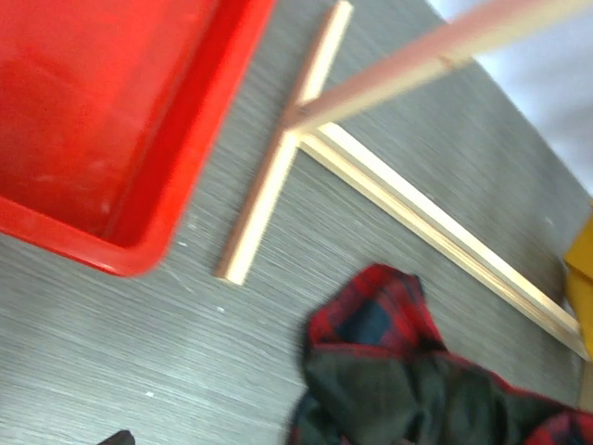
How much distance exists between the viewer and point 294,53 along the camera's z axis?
303 mm

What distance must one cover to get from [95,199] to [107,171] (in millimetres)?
19

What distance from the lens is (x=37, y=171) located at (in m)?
0.219

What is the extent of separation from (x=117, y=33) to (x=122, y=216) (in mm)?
109

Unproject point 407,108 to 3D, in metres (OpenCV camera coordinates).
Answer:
(0.103, -0.108, 0.385)

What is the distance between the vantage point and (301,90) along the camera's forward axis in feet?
0.993

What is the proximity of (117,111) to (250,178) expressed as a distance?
0.106 meters

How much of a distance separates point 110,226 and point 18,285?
0.063 meters

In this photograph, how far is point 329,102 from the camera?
0.883 feet

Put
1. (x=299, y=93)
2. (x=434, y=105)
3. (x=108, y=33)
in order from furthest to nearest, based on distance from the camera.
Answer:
(x=434, y=105) > (x=299, y=93) > (x=108, y=33)

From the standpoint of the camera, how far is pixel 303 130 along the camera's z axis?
296 millimetres

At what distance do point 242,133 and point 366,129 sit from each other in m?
0.124

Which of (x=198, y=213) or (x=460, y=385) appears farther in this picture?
(x=460, y=385)

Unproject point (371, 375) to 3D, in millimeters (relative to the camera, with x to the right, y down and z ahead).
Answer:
(61, 127, 335)

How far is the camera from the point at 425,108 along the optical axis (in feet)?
1.311

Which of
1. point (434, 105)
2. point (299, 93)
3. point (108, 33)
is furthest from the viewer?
point (434, 105)

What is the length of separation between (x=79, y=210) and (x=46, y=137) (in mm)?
46

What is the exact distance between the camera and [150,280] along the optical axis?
0.274 meters

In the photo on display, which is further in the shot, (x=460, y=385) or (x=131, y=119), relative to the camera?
(x=460, y=385)

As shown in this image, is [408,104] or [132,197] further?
[408,104]

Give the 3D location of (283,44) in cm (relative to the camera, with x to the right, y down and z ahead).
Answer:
(-1.0, -13.2, 29.6)

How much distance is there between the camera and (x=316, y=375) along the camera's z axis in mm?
327

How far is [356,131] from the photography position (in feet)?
1.163
